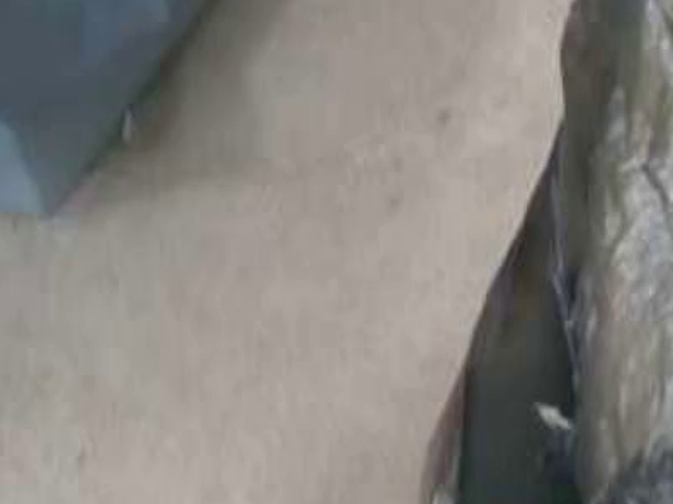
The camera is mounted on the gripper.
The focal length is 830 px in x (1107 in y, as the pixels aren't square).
If you measured straight from the spot at x=233, y=491 to the spot at x=320, y=447 with a ruler, what would you get? Report lengths in mm. A rough figure will do. 59
How far are the spot at x=429, y=145 and the spot at x=390, y=440 from each other? Report lengths in mm. A rough figure will do. 229
what depth is the spot at x=390, y=440 at
Report lengths in mm. A rough figure will do. 563
Tell me the distance from the camera to the spot at x=230, y=355. Report lengths in mm. A rough figure will do. 613
Is the camera more than 300 millimeters away from the spot at x=131, y=450? (Y/N) Y.
Which is further off, the spot at x=320, y=447 or the spot at x=429, y=145? spot at x=429, y=145
